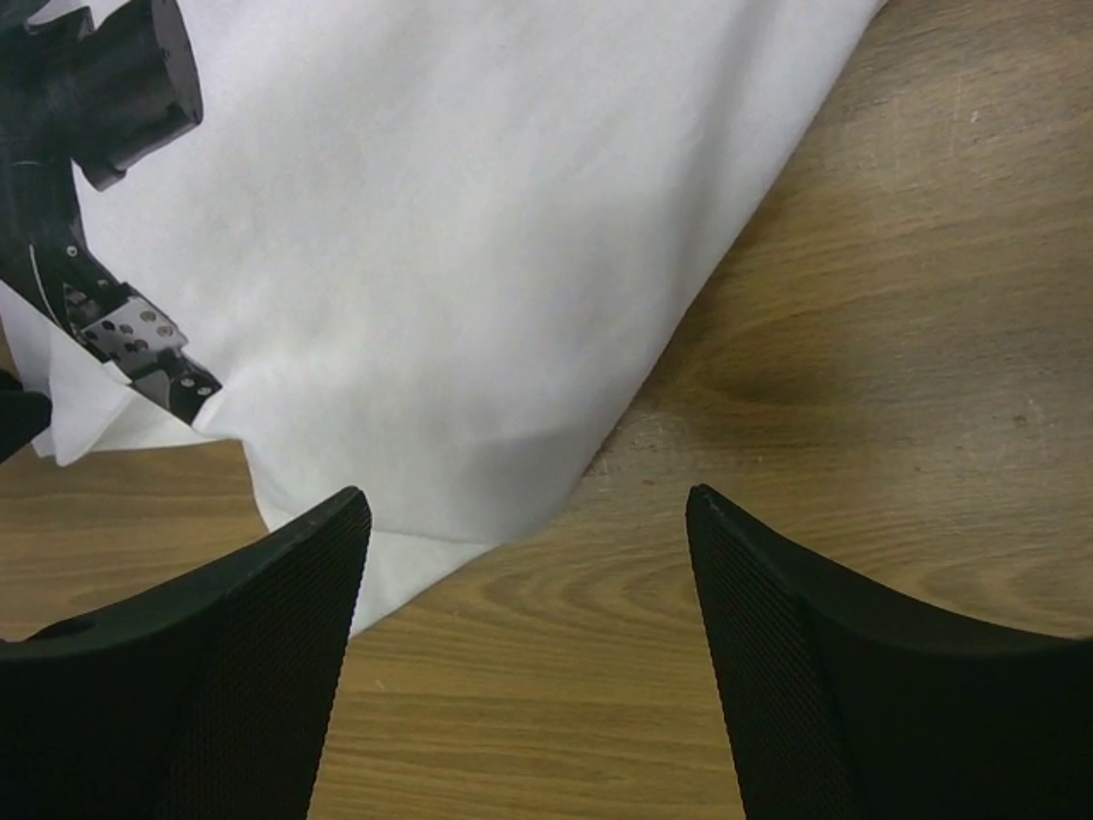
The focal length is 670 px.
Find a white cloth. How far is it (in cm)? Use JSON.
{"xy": [441, 221], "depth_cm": 15.2}
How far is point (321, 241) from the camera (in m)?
0.156
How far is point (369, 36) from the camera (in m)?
0.137
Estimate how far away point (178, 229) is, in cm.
15.5
